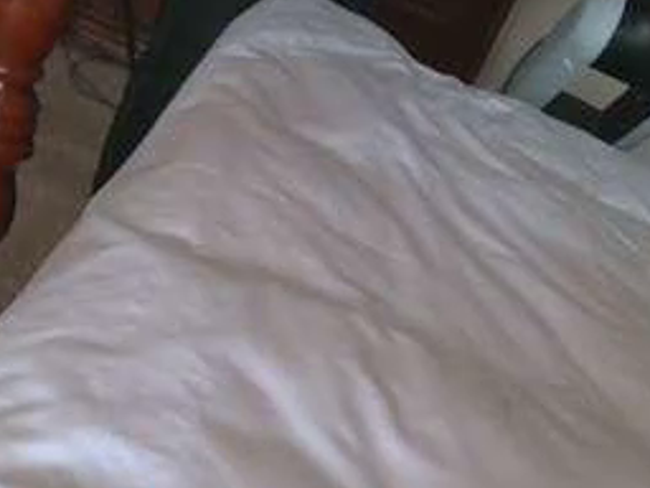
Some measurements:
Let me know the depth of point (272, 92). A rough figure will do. 105 cm.
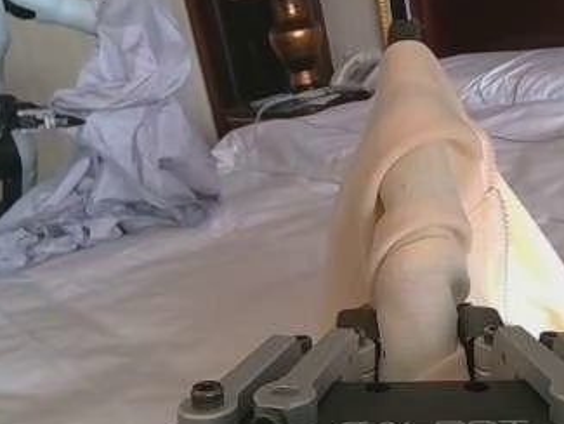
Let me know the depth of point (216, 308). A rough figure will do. 91 cm.
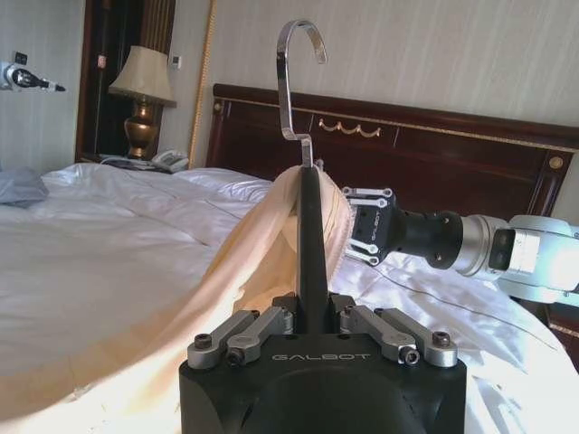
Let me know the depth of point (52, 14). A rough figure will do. 293 cm.
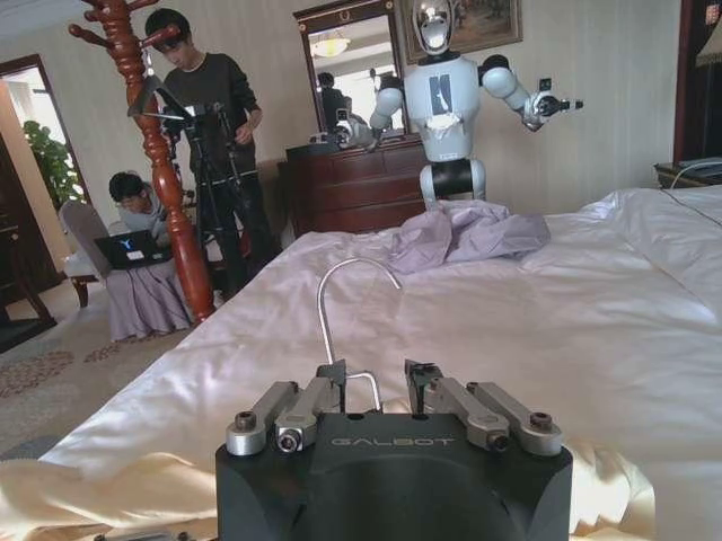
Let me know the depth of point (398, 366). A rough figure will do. 73 cm.
